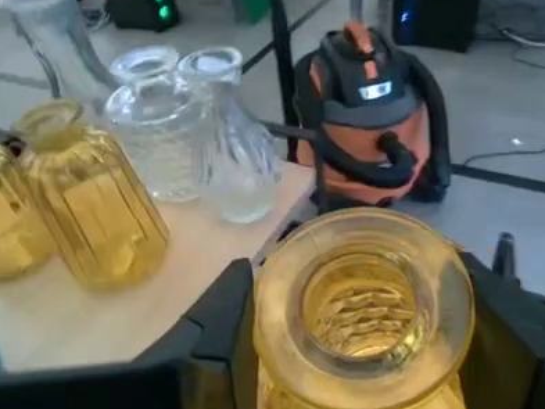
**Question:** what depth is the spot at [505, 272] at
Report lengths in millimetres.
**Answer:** 389 millimetres

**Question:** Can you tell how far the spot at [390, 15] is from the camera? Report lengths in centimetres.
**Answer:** 277.1 centimetres

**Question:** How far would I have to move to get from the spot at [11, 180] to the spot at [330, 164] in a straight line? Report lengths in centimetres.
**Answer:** 102.3 centimetres

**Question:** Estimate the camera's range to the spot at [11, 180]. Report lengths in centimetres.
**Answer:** 28.8 centimetres

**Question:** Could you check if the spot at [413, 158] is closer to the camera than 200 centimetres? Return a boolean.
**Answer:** true

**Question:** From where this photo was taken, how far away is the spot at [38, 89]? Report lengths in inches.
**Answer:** 116.9 inches

